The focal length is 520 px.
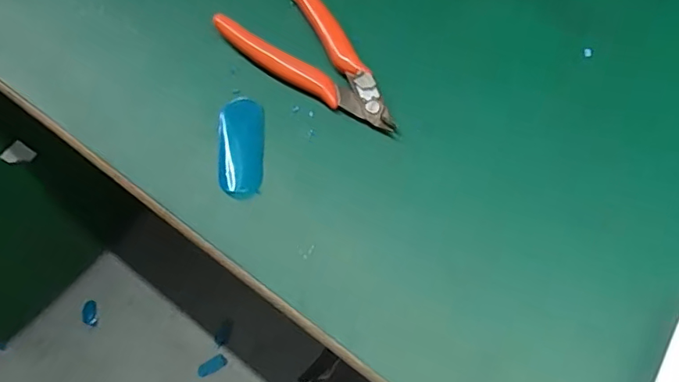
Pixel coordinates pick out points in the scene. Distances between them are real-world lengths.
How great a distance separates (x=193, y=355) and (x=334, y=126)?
2.855 feet

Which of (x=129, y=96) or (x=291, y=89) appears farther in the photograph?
(x=129, y=96)

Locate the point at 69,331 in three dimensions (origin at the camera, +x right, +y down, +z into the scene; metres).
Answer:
(-0.542, 0.283, 1.082)

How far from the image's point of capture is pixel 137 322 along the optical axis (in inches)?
41.00

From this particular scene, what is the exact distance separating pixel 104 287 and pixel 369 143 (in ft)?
3.16

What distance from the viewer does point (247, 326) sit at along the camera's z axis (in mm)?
1049

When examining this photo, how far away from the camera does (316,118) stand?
0.28 meters

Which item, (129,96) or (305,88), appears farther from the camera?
(129,96)

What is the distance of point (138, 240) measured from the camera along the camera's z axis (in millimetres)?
1065

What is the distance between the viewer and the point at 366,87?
10.96 inches

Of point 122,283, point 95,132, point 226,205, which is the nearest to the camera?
point 226,205

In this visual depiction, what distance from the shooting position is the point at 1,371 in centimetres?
108.5

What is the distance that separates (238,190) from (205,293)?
2.669 ft

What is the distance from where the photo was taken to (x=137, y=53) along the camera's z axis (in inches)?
15.40

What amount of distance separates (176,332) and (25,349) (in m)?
0.32

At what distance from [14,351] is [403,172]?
3.656ft

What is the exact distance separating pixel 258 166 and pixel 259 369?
873 millimetres

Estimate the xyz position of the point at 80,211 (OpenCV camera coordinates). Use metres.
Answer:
(-0.521, 0.040, 1.074)

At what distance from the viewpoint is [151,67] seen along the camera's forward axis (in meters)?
0.39

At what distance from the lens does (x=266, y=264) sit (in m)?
0.26

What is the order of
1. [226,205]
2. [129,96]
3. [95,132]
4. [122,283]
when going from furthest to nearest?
[122,283] > [129,96] > [95,132] > [226,205]

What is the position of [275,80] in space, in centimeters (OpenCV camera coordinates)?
(-3.6, -6.2, 29.3)

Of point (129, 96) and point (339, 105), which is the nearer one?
point (339, 105)
